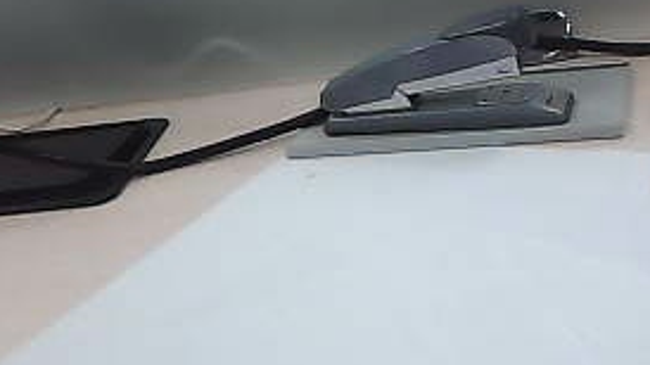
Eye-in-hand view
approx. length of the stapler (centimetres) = 12.5
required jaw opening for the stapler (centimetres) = 5.2
